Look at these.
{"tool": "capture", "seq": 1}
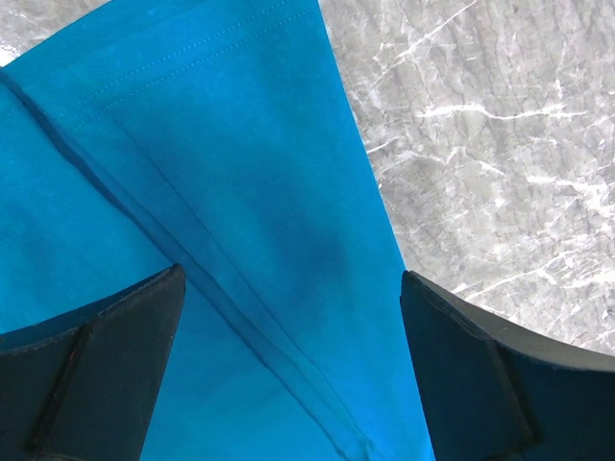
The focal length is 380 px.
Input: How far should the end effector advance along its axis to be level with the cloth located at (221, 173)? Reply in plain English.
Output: 2 inches from the fingertips.
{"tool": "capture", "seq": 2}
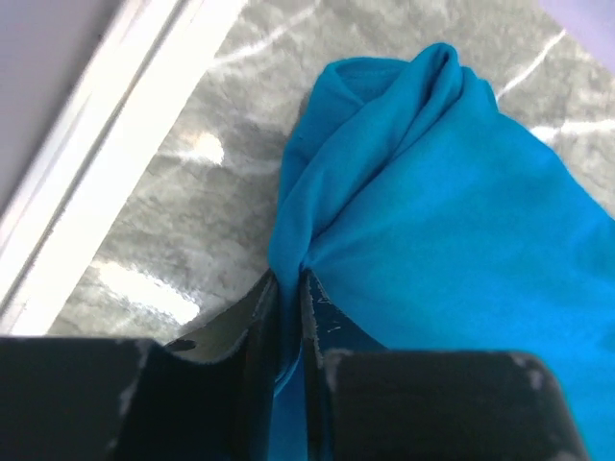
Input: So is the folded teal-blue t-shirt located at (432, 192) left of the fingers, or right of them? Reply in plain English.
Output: The answer is right.
